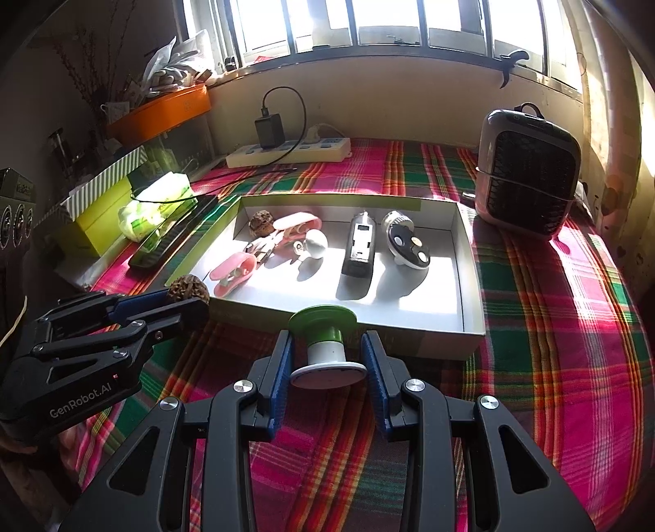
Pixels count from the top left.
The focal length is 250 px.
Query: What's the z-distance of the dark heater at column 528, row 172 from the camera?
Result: 17.0 cm
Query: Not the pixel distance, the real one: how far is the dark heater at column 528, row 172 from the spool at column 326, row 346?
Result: 24.5 cm
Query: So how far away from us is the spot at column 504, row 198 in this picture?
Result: 20.4 cm
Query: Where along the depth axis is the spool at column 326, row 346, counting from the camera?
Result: 10.6 cm
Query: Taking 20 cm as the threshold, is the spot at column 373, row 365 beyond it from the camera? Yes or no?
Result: No
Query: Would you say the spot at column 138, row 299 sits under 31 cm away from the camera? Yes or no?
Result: Yes
